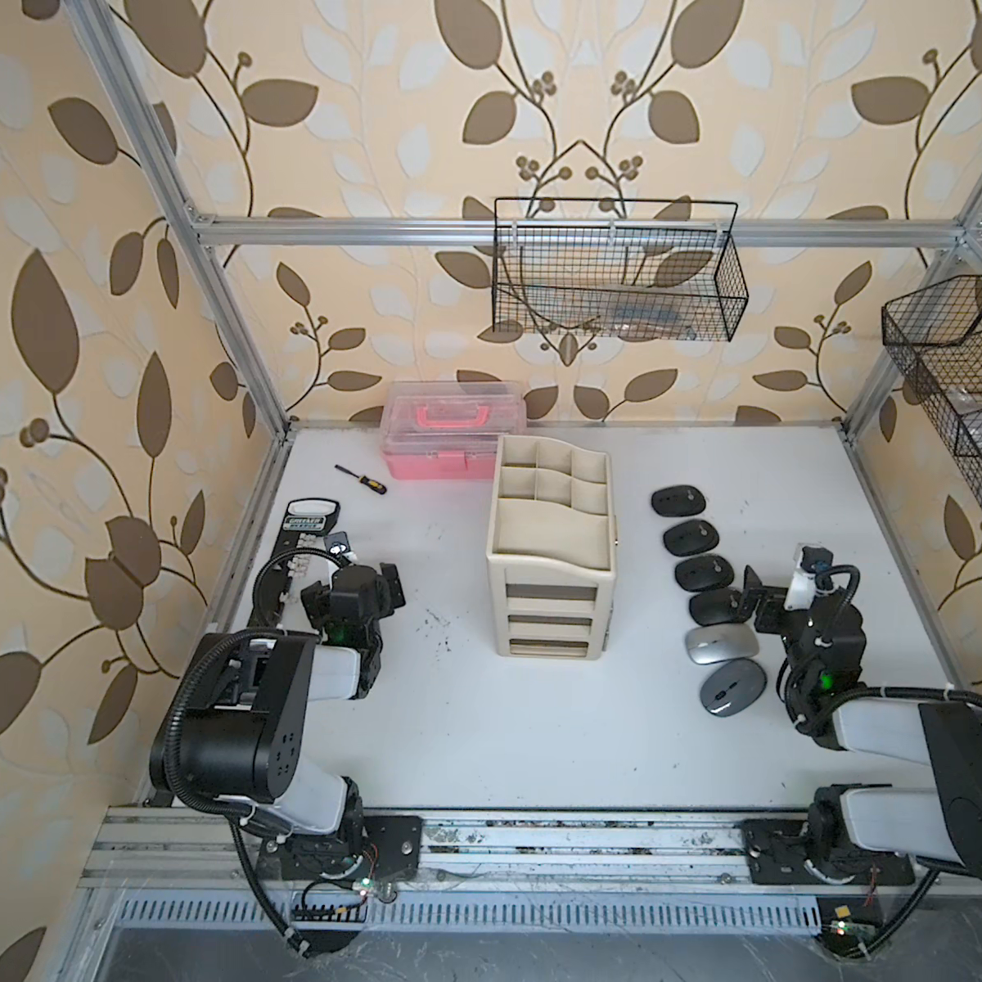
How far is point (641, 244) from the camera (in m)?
0.938
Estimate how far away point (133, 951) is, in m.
0.691
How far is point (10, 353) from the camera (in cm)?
64.4
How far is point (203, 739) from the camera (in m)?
0.454
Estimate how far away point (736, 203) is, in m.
0.899
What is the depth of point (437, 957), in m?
0.685
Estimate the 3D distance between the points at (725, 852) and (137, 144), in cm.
122.0
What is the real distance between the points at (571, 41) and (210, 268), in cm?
65.0
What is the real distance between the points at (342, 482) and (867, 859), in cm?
97.8
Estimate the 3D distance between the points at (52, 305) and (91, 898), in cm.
70.7
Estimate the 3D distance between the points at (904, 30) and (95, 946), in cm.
146.8
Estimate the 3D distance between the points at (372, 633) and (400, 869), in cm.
28.2
